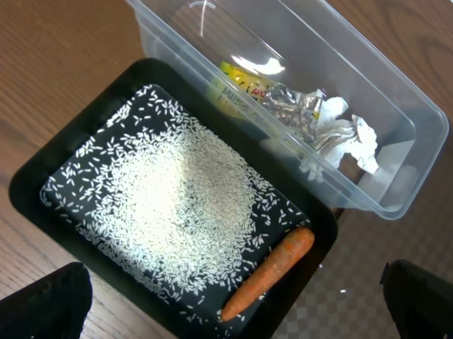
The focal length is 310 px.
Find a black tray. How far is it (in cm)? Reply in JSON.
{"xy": [149, 71], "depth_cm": 32.1}
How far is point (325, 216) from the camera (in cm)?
33.2
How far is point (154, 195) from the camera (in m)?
0.319
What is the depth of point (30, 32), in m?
0.314
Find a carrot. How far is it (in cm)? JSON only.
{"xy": [293, 248], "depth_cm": 32.1}
